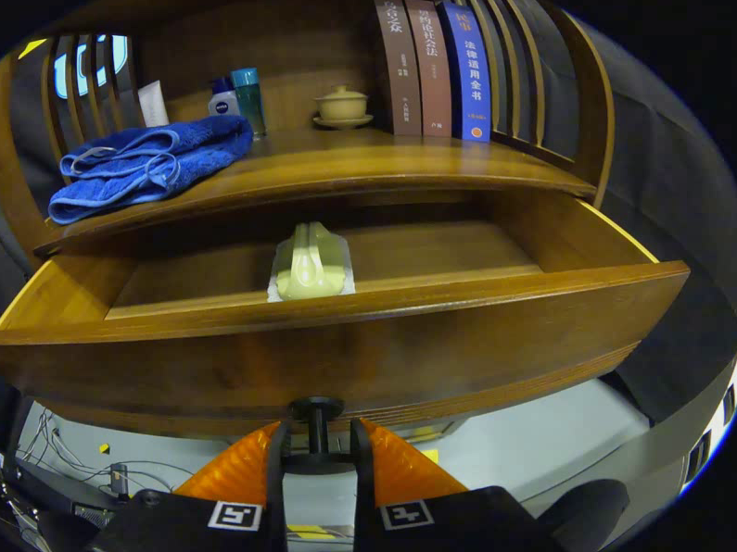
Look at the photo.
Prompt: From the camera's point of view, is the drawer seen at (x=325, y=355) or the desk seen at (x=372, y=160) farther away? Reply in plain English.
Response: The desk is the more distant one.

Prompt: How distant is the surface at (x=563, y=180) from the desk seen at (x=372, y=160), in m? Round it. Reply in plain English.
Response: Approximately 0.18 meters.

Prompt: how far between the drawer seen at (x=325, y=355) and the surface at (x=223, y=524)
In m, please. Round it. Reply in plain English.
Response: Close to 0.08 meters.

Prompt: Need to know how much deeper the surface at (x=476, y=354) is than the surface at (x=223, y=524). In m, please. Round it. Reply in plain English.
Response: Estimated 0.09 meters.

